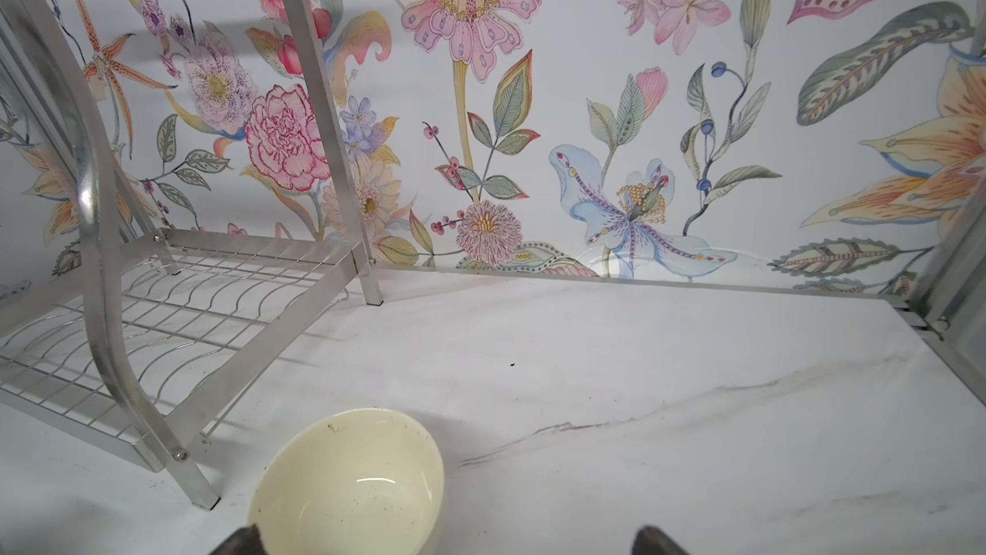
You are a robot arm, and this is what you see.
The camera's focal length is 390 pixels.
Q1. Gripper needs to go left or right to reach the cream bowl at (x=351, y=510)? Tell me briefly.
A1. Relative to my fingers, the cream bowl at (x=351, y=510) is on my left.

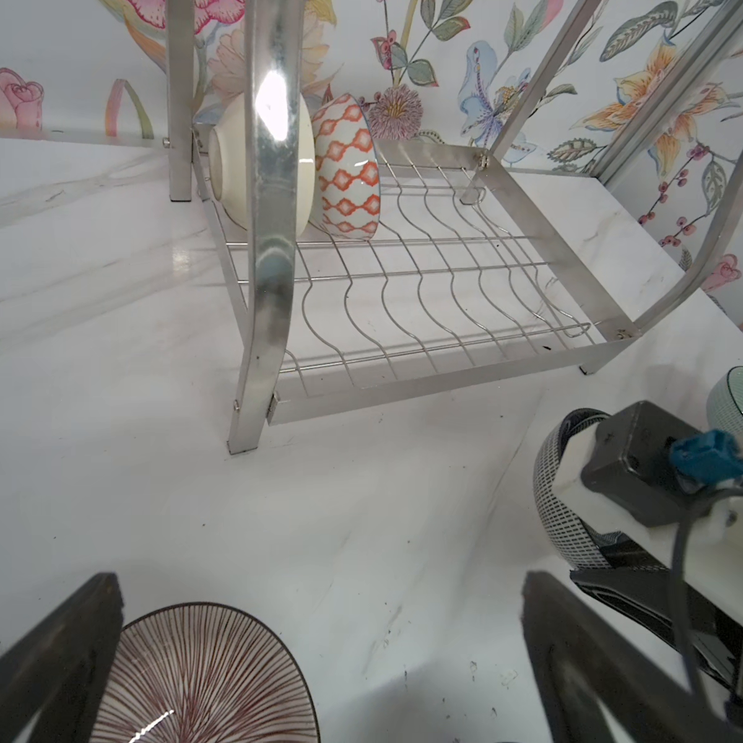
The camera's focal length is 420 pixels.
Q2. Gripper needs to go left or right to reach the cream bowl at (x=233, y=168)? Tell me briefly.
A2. Relative to my fingers, the cream bowl at (x=233, y=168) is on my left.

